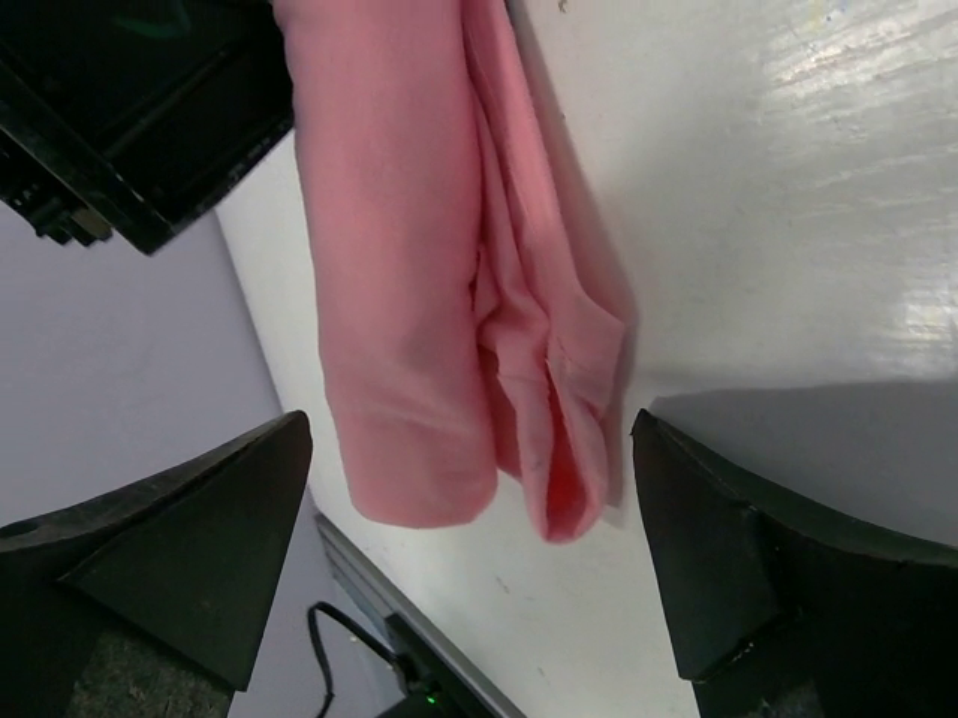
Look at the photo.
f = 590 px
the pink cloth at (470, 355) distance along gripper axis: 2.6 centimetres
